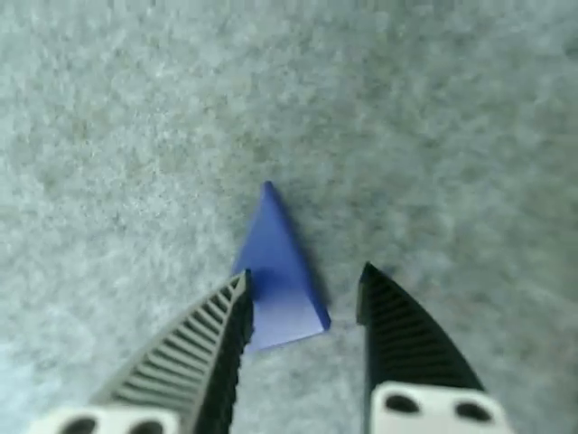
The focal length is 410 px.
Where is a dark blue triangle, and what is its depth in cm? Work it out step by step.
Location: (276, 271)
Endpoints: (259, 203), (291, 341)
Apparent size = sqrt((291 - 259)**2 + (341 - 203)**2) = 142 px
Actual size ~ 4.3 cm
Depth = focal length * actual size / apparent size = 410 * 4.3 / 142 = 12.4 cm
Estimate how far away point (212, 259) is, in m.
0.13
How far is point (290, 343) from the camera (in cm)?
13.3
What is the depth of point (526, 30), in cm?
10.7
